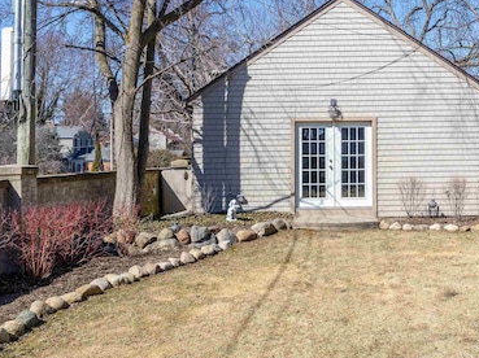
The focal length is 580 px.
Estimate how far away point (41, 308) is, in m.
6.057
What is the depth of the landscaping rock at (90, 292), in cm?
678.5
